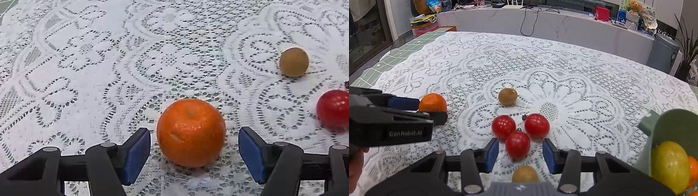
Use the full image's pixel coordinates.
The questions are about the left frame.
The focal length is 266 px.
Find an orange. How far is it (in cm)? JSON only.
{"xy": [191, 133], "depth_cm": 15.0}
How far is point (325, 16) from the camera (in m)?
0.302
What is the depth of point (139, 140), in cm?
12.3
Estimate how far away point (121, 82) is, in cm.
22.8
